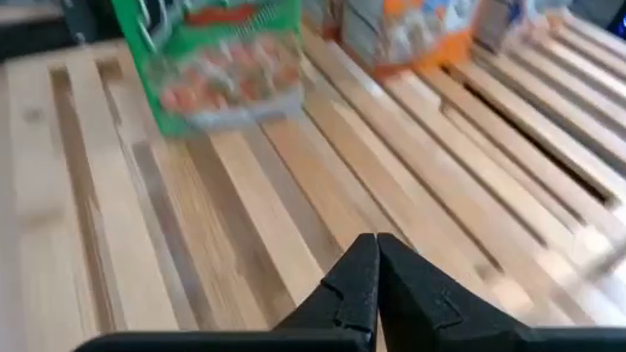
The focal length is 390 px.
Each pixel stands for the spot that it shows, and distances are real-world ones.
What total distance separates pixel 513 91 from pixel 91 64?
26.4 cm

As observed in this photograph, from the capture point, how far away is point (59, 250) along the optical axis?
0.527 feet

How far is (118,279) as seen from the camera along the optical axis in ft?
0.50

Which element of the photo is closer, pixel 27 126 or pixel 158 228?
pixel 158 228

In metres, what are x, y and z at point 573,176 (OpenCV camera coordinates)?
(0.139, 0.000, 0.197)

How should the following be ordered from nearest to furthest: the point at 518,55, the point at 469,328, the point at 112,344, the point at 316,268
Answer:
the point at 112,344, the point at 469,328, the point at 316,268, the point at 518,55

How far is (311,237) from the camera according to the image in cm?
16.6

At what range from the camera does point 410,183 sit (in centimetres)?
18.9

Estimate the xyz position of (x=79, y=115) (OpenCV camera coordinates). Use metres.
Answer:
(-0.124, -0.032, 0.216)

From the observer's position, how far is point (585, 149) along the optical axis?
0.670 ft

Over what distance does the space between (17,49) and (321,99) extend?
0.50 meters

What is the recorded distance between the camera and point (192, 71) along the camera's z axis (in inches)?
7.13

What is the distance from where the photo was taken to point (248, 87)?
0.20m

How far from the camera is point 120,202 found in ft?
0.58

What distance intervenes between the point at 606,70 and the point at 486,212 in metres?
0.18

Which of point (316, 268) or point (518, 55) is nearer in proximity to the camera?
point (316, 268)

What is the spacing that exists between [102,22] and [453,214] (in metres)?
0.58

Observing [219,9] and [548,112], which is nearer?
[219,9]

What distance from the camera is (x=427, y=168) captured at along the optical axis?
0.634 feet

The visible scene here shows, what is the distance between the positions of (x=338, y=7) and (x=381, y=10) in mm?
48

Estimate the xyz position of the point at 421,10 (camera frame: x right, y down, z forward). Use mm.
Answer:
(61, -92, 213)

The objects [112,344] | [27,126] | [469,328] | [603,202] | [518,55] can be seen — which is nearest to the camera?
[112,344]

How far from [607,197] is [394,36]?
0.460 feet
